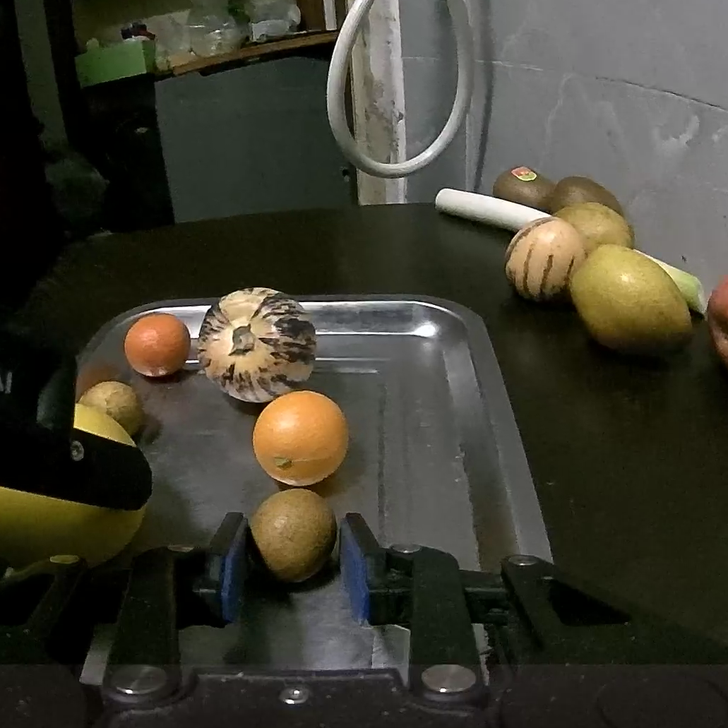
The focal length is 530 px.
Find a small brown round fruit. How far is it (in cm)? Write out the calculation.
Pixel: (293, 533)
Endpoints: (278, 491), (314, 576)
Apparent size = √((314 - 278)² + (576 - 491)²) = 92 px
Actual size ≈ 2.8 cm
Distance = focal length × actual size / apparent size = 530 × 2.8 / 92 = 16.1 cm
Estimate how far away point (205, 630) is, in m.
0.153
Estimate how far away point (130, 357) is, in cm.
25.5
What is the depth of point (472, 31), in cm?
54.0
